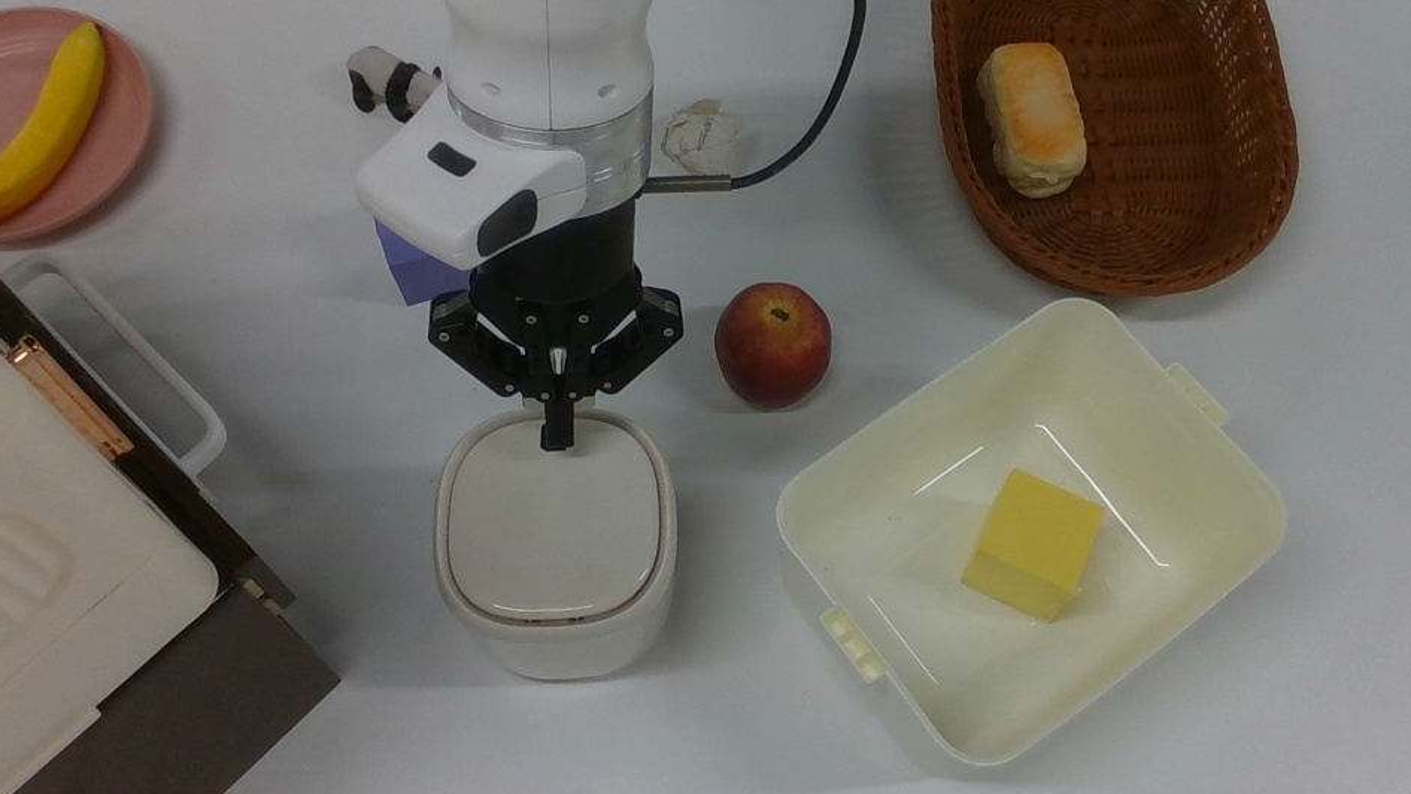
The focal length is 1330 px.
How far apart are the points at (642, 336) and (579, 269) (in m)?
0.077
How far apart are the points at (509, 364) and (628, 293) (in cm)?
8.3
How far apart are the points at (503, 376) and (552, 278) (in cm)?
9.6
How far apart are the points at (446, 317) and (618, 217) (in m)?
0.115
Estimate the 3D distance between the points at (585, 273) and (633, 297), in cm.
5.1
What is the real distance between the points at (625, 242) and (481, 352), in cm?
10.6
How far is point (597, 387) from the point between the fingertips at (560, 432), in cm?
4.8
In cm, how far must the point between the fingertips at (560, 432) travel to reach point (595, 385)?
4.8
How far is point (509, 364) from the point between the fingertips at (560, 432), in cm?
6.0
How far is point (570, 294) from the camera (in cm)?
60.6
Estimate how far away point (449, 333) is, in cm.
65.0
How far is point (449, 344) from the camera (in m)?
0.654
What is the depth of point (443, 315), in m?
0.652
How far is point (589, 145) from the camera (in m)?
0.543
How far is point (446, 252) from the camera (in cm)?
52.6
